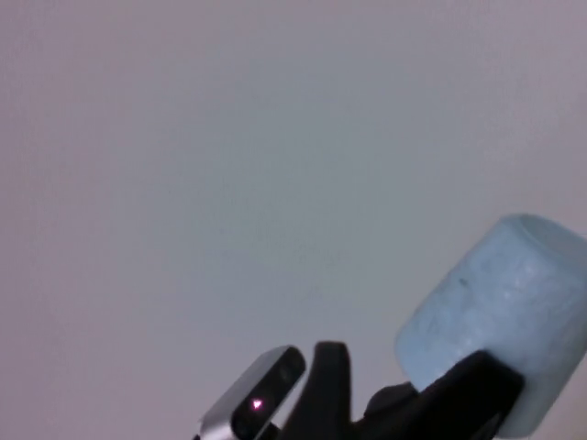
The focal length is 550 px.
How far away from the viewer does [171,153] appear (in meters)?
0.32

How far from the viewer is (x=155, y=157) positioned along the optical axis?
32.6cm

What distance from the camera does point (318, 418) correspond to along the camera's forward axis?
8.5 cm

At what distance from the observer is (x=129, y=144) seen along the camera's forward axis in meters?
0.33

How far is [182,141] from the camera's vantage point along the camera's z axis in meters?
0.32

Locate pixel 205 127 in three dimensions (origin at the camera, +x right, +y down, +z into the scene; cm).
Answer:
(-4.6, -5.7, 32.0)

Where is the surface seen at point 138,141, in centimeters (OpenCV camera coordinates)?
(-8.7, -5.0, 32.7)

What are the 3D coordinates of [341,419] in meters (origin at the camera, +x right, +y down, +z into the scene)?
(0.008, 0.030, 0.085)

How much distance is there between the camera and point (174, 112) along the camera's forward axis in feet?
1.05

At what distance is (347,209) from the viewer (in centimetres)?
31.6

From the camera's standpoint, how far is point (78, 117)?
330mm

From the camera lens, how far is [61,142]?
0.33 meters
